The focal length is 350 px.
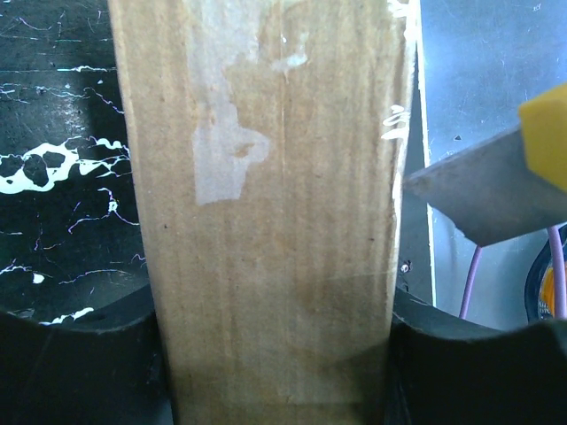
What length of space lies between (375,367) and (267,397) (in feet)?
0.085

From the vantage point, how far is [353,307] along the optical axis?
74 millimetres

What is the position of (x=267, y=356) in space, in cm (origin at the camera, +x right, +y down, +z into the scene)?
(-0.4, 3.2, 7.7)

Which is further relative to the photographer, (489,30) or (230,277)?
(489,30)

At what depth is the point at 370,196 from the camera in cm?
6.7

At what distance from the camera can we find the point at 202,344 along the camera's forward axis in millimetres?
77

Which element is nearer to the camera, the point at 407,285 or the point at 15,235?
the point at 15,235

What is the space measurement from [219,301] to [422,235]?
0.332 metres

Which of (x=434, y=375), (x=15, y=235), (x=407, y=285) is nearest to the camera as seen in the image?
(x=434, y=375)

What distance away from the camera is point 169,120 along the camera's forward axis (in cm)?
6.4

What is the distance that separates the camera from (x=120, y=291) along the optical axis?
22.2cm

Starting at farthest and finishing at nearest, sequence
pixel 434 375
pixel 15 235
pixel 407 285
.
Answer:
pixel 407 285 > pixel 15 235 > pixel 434 375

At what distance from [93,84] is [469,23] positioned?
1.215 feet

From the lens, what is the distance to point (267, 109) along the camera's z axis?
63 mm

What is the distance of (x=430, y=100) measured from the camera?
34.5 cm

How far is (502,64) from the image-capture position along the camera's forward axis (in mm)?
403

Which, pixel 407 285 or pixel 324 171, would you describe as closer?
pixel 324 171

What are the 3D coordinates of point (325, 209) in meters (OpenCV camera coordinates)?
(0.008, -0.001, 0.068)

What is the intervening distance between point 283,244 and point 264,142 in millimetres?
21

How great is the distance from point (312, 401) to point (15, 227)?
194 millimetres

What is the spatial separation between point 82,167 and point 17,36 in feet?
0.237

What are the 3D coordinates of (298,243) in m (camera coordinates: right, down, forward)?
(0.003, 0.005, 0.070)

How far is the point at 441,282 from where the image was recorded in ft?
1.314
